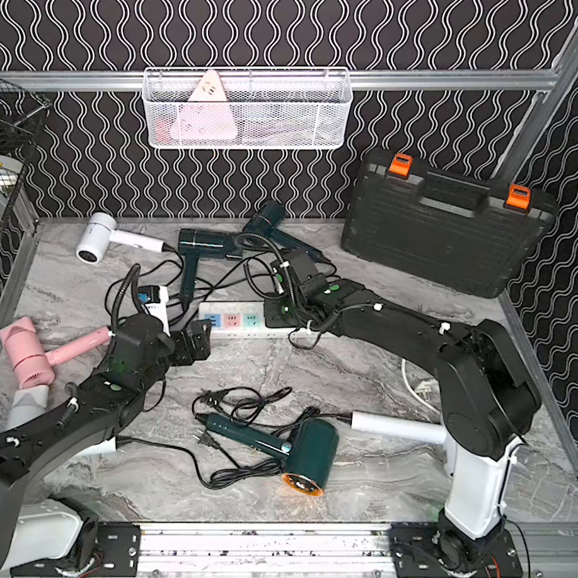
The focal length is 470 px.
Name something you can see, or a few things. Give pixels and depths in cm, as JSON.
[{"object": "green dryer in front", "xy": [309, 452], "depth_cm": 81.5}, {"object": "black cord front green dryer", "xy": [251, 403], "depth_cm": 87.8}, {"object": "black plastic tool case", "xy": [471, 237], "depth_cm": 95.2}]
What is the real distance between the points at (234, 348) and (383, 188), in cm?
45.3
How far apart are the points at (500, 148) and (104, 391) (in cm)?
102.7
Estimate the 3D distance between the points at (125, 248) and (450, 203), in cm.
74.0
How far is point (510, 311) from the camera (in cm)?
112.9
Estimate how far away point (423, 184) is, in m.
0.933
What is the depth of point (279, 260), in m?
0.741
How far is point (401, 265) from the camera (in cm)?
109.1
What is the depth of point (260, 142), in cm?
92.7
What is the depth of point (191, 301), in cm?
105.3
